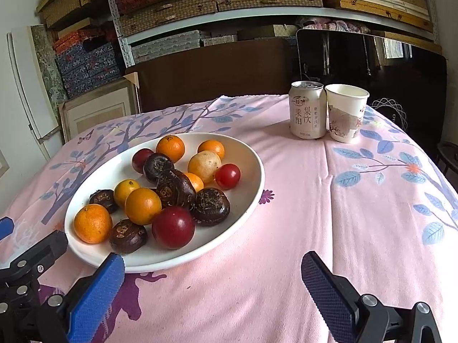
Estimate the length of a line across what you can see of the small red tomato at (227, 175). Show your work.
Actual span ≈ 2.9 cm
Endpoints: (219, 167), (236, 185)
Span in pixels = √((236 − 219)² + (185 − 167)²) = 25 px
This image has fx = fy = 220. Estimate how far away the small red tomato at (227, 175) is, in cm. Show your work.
Distance = focal length × actual span / span in pixels = 220 × 2.9 / 25 = 25.5 cm
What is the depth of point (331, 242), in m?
0.186
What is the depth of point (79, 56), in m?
1.079
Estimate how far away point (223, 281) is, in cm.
18.5
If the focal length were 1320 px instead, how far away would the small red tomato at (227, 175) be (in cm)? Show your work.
Distance = focal length × actual span / span in pixels = 1320 × 2.9 / 25 = 153.1 cm
